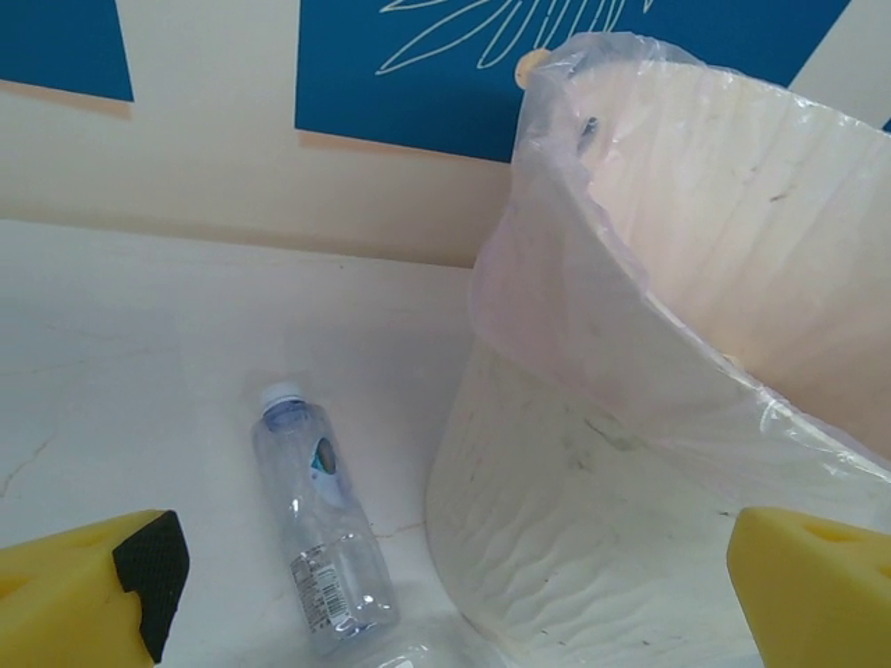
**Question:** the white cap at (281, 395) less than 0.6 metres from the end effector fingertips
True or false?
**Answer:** true

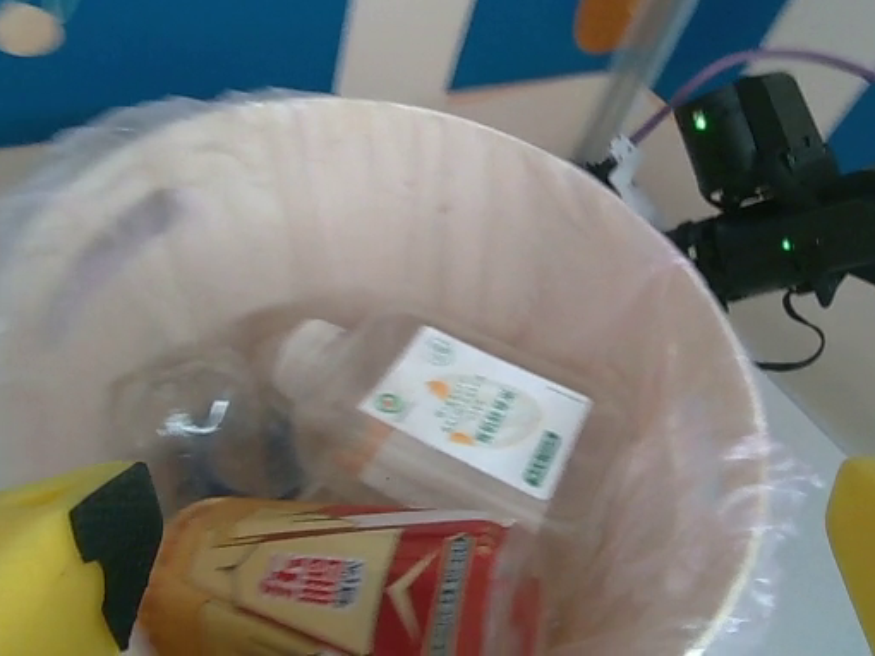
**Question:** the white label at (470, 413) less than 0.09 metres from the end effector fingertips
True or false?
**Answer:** false

